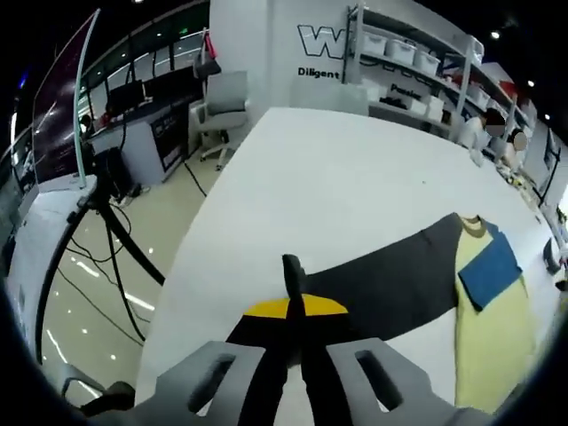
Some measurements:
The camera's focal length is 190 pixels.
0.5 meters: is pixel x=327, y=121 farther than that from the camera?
Yes
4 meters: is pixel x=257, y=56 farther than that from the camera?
No
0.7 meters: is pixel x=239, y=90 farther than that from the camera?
Yes
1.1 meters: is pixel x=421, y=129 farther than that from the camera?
Yes
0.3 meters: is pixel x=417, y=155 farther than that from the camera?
Yes
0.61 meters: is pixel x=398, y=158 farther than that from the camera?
No
